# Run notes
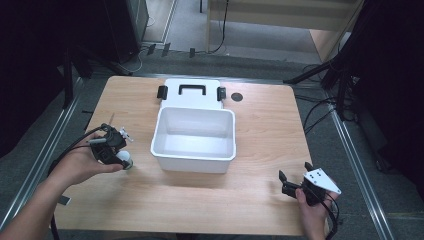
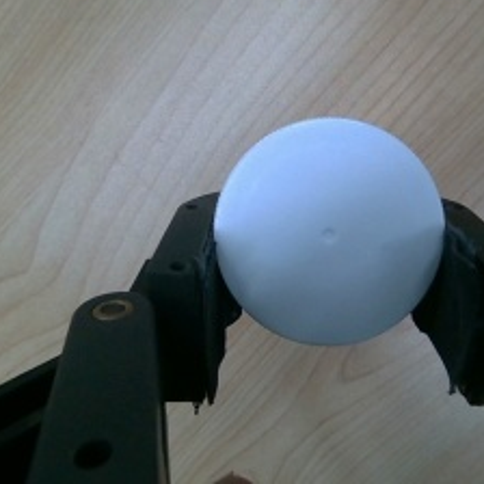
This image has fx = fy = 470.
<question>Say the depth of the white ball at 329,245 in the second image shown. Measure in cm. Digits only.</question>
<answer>8.7</answer>
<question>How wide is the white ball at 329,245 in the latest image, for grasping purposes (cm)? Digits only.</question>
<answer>4.4</answer>
